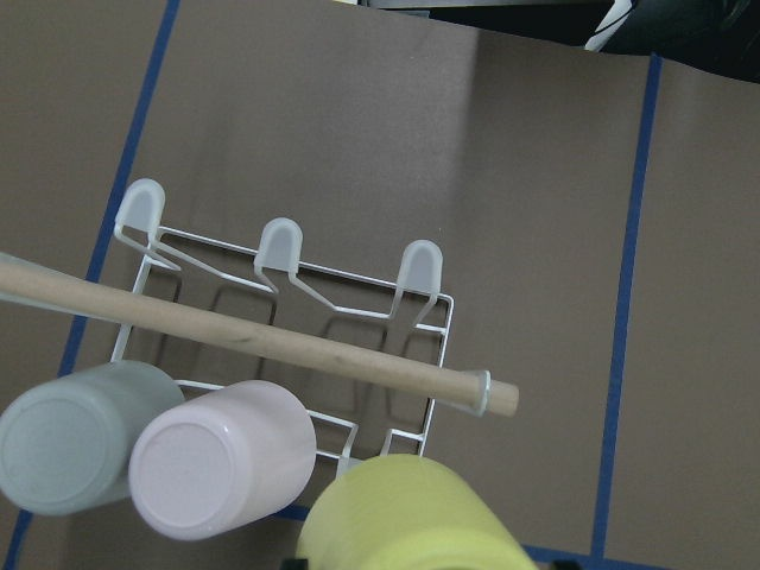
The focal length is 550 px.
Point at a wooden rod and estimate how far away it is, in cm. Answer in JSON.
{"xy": [25, 279], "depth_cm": 23.5}
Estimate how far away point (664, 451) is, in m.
0.407
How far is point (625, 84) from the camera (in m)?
0.456
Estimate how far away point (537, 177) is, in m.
0.439
